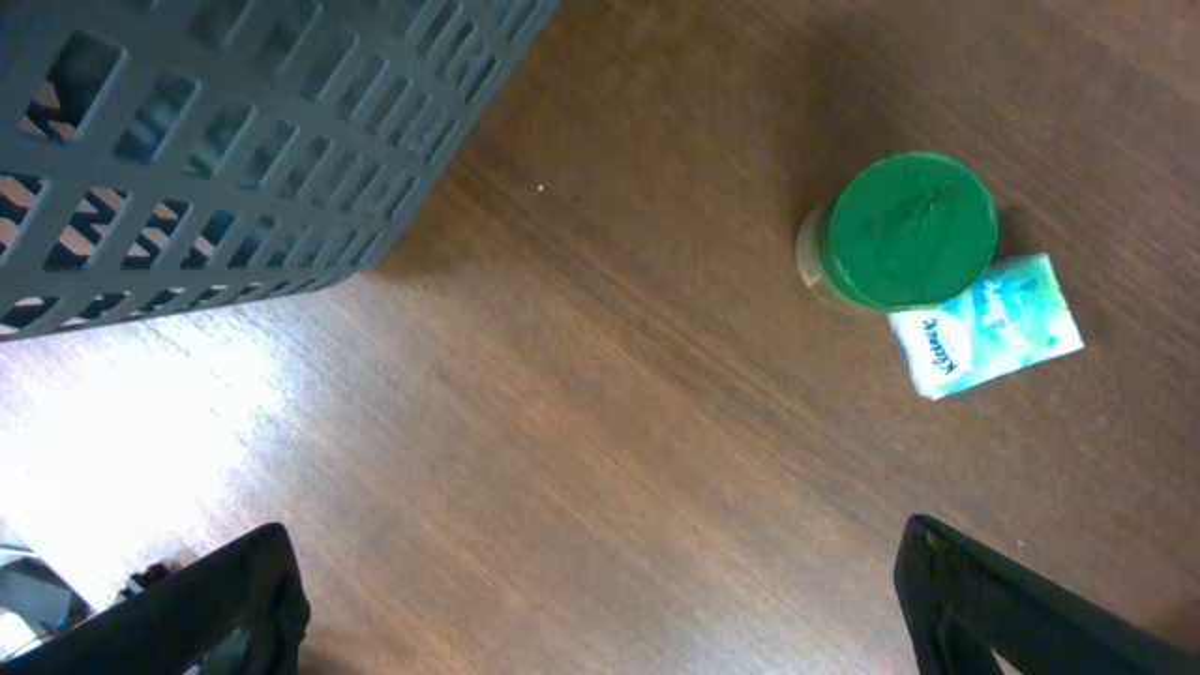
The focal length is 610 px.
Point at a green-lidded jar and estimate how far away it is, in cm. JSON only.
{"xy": [897, 242], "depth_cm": 25.2}
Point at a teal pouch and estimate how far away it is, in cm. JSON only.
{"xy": [1002, 329], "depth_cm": 29.8}
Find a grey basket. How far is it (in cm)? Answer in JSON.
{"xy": [235, 130], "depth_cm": 18.5}
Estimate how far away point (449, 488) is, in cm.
37.8
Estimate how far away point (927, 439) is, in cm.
33.4
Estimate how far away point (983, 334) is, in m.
0.299
